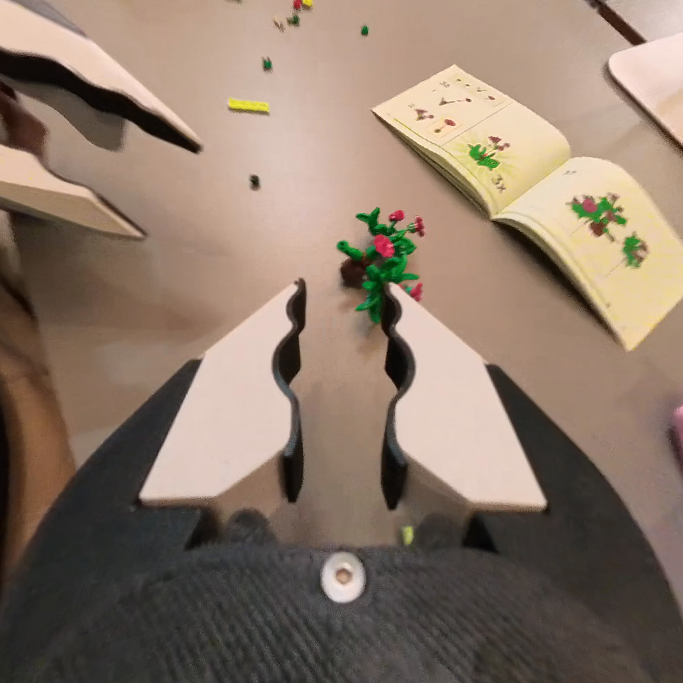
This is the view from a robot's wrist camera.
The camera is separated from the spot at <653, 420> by 0.239 meters.
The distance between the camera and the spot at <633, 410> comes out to 0.240 meters.
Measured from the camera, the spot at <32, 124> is 0.205 meters away.
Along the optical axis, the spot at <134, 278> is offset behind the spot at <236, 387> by 0.155 meters.
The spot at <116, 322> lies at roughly 0.231 meters from the camera.
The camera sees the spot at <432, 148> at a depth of 0.280 meters.
